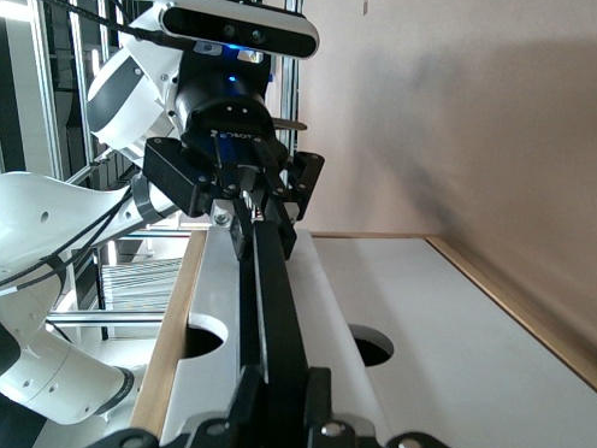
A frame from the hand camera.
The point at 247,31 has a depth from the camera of 30 cm.
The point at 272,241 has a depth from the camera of 23 cm.
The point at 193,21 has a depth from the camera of 29 cm.
